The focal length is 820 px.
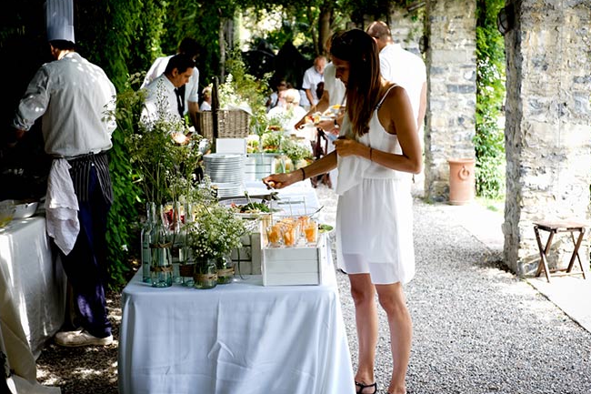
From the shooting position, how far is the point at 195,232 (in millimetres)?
3252

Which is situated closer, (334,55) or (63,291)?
(334,55)

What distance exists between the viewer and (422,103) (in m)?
5.85

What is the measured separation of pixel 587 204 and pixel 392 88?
3767 mm

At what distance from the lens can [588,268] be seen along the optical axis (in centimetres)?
674

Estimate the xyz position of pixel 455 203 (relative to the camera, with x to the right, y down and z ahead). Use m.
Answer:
(1.98, 0.08, 10.19)

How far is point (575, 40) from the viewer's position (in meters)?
6.61

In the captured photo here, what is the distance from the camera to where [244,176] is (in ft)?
17.2

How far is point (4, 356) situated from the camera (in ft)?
12.6

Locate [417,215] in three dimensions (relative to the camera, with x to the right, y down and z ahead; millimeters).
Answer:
(1409, 210, 9474)

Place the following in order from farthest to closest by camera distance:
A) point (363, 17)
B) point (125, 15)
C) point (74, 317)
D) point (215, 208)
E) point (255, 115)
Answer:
point (363, 17) > point (255, 115) > point (125, 15) > point (74, 317) > point (215, 208)

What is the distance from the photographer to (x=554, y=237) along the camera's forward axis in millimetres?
6678

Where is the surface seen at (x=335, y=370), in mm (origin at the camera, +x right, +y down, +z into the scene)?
(152, 666, 3146)

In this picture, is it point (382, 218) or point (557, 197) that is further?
point (557, 197)

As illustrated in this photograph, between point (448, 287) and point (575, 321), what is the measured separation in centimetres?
117

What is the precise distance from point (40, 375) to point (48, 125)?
141 cm

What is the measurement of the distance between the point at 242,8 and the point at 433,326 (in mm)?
10463

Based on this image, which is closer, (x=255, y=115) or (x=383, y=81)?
(x=383, y=81)

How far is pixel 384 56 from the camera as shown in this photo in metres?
6.59

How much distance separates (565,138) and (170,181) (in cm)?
426

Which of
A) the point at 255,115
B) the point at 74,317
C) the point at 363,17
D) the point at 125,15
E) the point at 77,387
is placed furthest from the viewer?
the point at 363,17

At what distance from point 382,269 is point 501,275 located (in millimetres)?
3358

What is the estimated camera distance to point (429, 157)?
10.3 m
